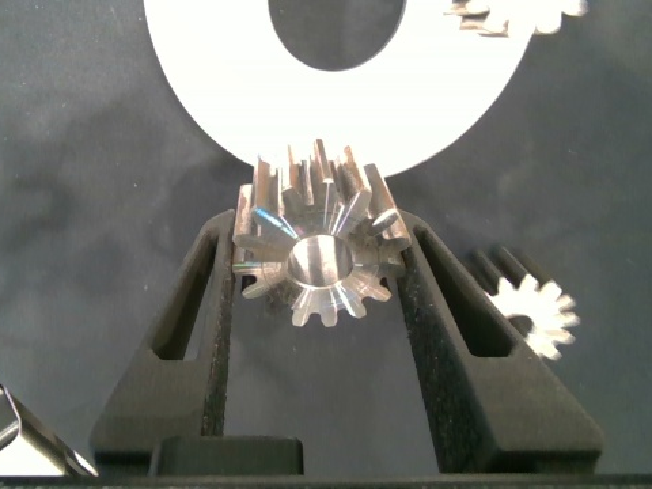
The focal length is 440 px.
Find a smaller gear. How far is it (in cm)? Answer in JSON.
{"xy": [534, 303], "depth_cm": 17.6}
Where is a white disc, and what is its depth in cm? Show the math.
Location: (395, 106)
Endpoints: (173, 87), (503, 87)
Size in pixels = 503 - 173 = 330 px
Real size ≈ 12.5 cm
Distance = focal length × real size / size in pixels = 440 × 12.5 / 330 = 16.7 cm
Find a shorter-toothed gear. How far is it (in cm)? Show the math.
Location: (321, 230)
Endpoints: (234, 266), (396, 207)
Size in pixels = √((396 - 234)² + (266 - 207)²) = 172 px
Real size ≈ 4.0 cm
Distance = focal length × real size / size in pixels = 440 × 4.0 / 172 = 10.2 cm
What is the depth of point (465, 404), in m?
0.073
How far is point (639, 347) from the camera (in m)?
0.218
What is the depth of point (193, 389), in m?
0.071
